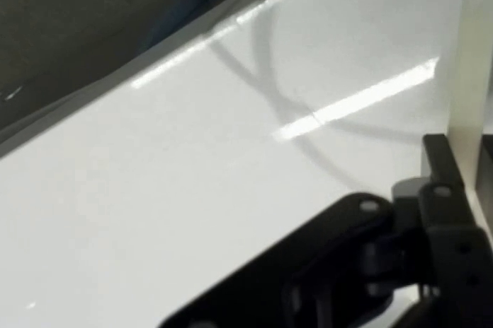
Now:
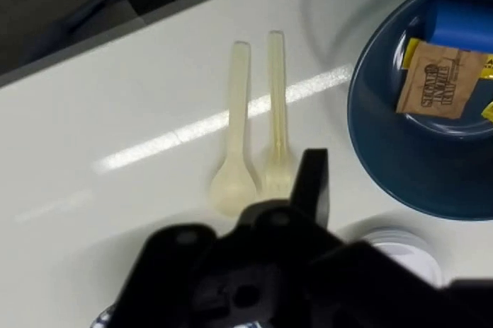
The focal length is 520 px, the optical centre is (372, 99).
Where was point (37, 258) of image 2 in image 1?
hidden
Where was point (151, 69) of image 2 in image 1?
[304, 62]
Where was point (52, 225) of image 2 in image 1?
[196, 283]
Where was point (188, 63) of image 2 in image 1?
[370, 48]
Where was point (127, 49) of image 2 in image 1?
[258, 27]
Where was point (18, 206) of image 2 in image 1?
[150, 258]
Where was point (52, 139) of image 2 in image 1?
[171, 176]
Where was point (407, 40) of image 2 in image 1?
out of view
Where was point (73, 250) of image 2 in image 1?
hidden
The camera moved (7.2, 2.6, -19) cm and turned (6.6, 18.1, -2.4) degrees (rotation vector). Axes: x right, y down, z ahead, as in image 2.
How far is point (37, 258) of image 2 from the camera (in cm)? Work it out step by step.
In image 1: hidden, so can't triangulate
Depth ≈ 44.4 cm
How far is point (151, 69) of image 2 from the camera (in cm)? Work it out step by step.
In image 1: (304, 62)
Lens distortion: small
With the camera's turn undone = (304, 62) rotated by (-6.6, -18.1, 2.4) degrees = (124, 115)
Disparity in y = 115 - 69 = 46 px
Pixels from centre = 115 - 99 = 16 px
Depth = (focal length · move down - pixels from centre · move ahead) / disparity = (520 · 2.6 - 16 · (-19)) / 46 = (1352 - (-304)) / 46 = 1656 / 46 = 36.0 cm
